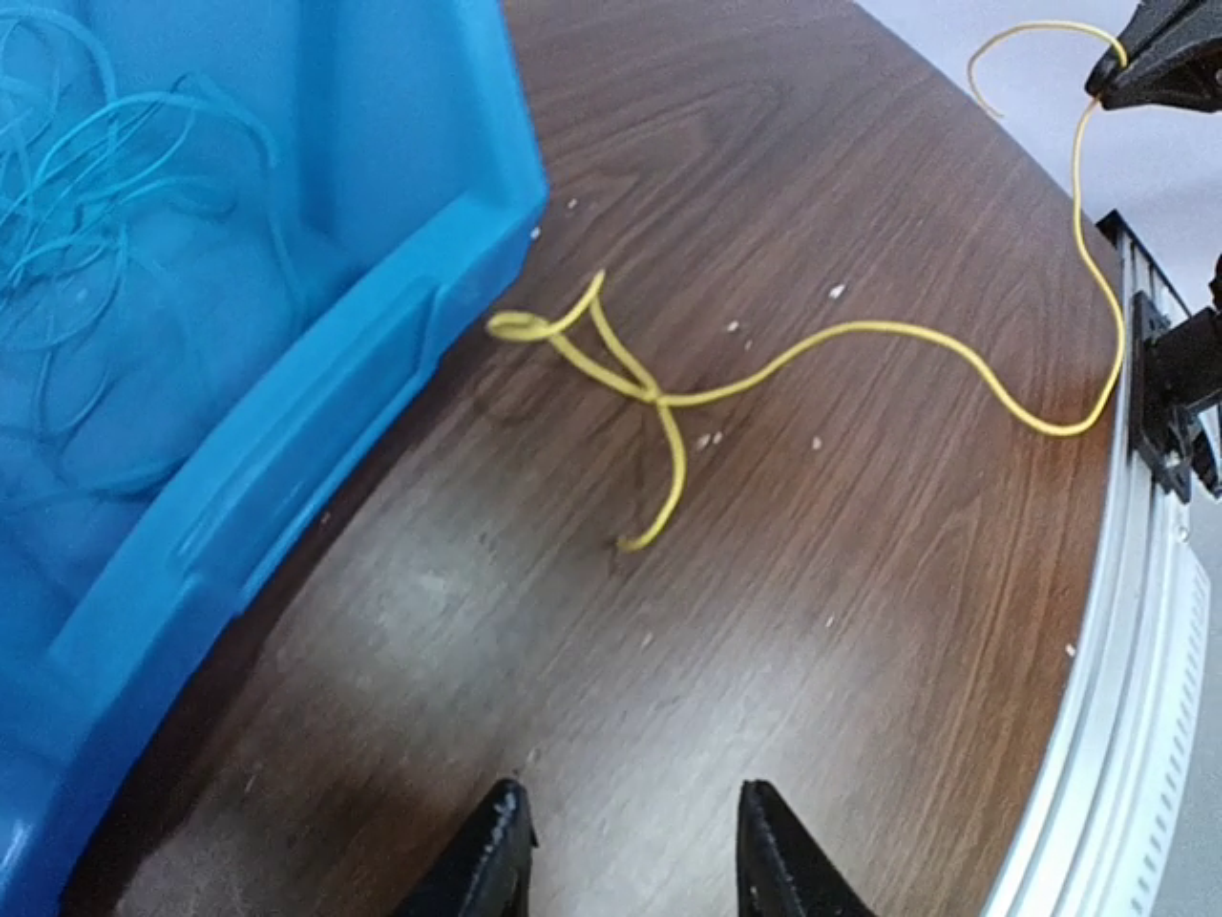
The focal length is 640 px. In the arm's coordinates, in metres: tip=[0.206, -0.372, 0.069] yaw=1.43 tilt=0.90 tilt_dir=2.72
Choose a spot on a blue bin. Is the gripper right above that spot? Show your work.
Blue bin: at (405, 182)
Spot straight below the gripper: (553, 789)
Error right in the picture ≈ -0.056 m
Error up in the picture ≈ 0.133 m
Picture right, in the arm's axes = (cos(yaw), sin(yaw)) = (cos(1.43), sin(1.43)) = (0.140, 0.990)
Picture up, in the arm's axes = (-sin(yaw), cos(yaw)) = (-0.990, 0.140)
Move = error right × picture right + error up × picture up = -0.056 × (0.140, 0.990) + 0.133 × (-0.990, 0.140) = (-0.140, -0.037) m
Goal = tip + move = (0.206, -0.372) + (-0.140, -0.037) = (0.066, -0.409) m
Distance to move = √((-0.140)² + (-0.037)²) = 0.145 m
Lined up (within 0.02 m)? 0.145 ≥ 0.02, so no
